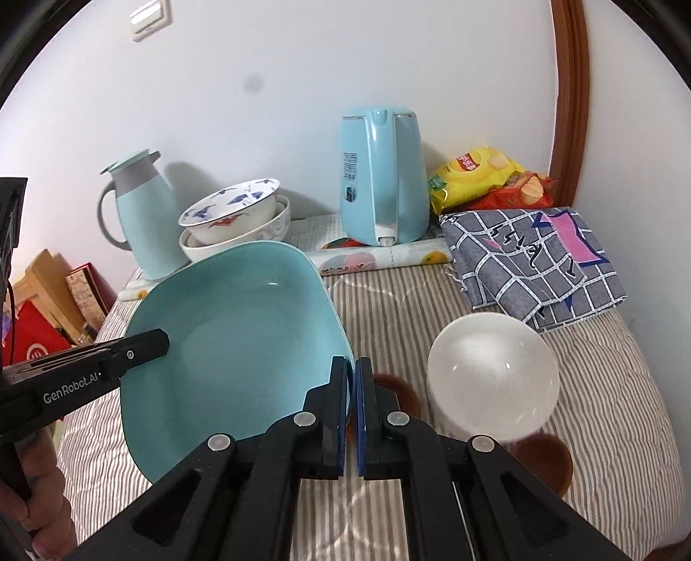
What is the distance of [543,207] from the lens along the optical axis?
0.327 meters

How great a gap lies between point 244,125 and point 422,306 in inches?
17.05

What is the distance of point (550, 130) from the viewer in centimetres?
40.9

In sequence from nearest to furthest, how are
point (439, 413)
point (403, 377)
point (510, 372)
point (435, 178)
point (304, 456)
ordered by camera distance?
1. point (304, 456)
2. point (439, 413)
3. point (510, 372)
4. point (403, 377)
5. point (435, 178)

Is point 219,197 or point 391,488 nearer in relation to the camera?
point 391,488

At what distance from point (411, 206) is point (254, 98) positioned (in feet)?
1.104

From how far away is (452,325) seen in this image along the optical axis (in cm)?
22.7

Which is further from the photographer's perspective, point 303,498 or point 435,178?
point 435,178

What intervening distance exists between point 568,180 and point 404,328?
54.0 centimetres

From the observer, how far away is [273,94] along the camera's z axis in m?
0.388

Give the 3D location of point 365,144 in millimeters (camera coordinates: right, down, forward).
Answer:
(25, -178, 325)

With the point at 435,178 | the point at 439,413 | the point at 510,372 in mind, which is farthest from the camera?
the point at 435,178

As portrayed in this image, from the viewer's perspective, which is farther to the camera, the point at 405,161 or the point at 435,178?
the point at 435,178

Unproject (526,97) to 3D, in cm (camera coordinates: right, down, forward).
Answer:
(36.4, -38.2, 37.1)

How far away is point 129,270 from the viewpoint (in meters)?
0.590

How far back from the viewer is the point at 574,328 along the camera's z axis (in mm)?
263

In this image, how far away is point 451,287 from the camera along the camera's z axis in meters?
0.345

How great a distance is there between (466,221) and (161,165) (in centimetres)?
57.7

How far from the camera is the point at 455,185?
1.332ft

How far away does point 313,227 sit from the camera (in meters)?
0.501

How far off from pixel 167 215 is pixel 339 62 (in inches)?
15.79

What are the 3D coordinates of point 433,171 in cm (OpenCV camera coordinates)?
(16.2, -20.5, 46.4)

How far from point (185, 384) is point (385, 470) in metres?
0.143
